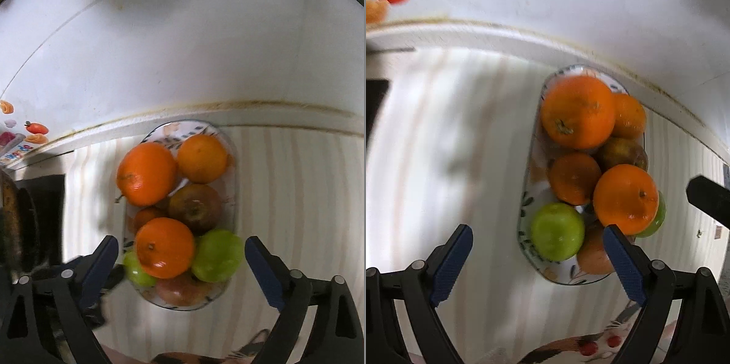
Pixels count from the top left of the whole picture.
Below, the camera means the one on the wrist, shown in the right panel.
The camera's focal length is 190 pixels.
Operator: 9 cm of clearance, enough for the green apple near (x=556, y=231)?
A. No
B. Yes
Robot: B.
Operator: How far away from the viewer does the oval flowered plate near (x=525, y=207) sit?
A. 31 cm
B. 18 cm
Robot: B.
Operator: Pick the nearer of the green apple near (x=556, y=231) and the orange near (x=625, y=197).
A. the orange
B. the green apple
Robot: A.
Operator: What distance separates the striped counter near (x=443, y=156) from the camera?
A. 12 cm
B. 29 cm
C. 8 cm
D. 19 cm
Robot: D.
